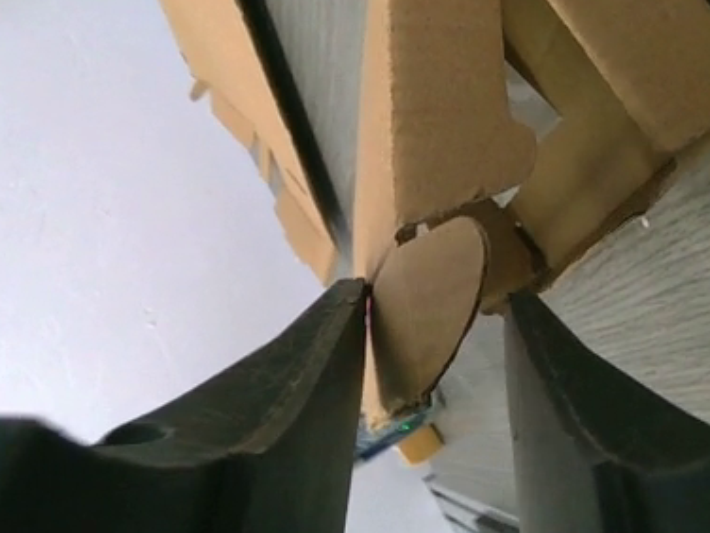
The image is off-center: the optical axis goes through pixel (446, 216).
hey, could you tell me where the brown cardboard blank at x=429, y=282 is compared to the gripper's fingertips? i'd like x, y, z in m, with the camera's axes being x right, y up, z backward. 0.000, 0.006, 0.019
